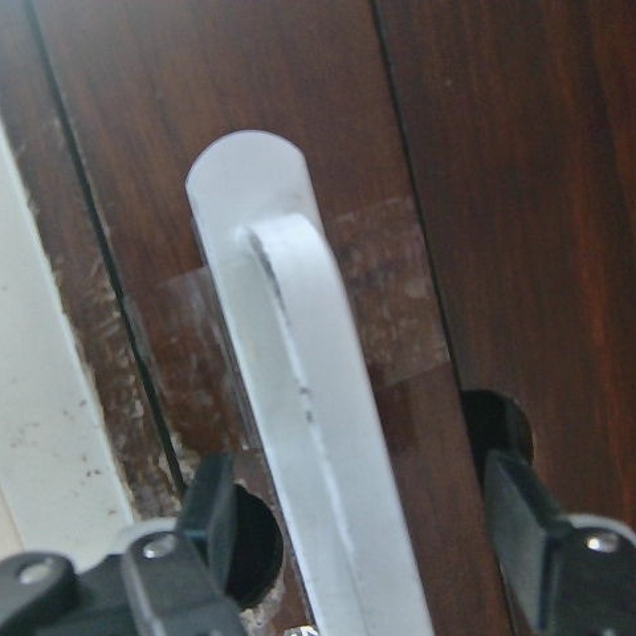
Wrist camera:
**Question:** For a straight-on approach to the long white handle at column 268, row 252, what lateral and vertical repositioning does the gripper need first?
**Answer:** 2.1 centimeters to the left and 5.7 centimeters up.

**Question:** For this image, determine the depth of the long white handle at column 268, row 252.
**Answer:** Its depth is about 12.6 centimeters.

